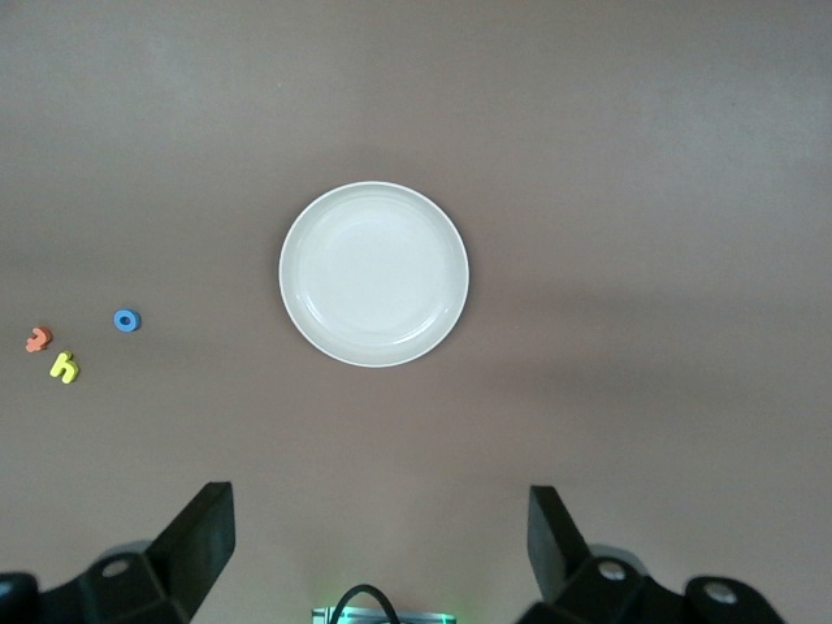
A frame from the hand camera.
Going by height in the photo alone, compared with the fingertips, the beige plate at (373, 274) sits higher.
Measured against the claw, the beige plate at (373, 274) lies left.
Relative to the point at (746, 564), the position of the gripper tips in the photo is higher.
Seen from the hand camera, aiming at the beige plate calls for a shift up.
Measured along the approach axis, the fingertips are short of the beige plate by 395 millimetres.
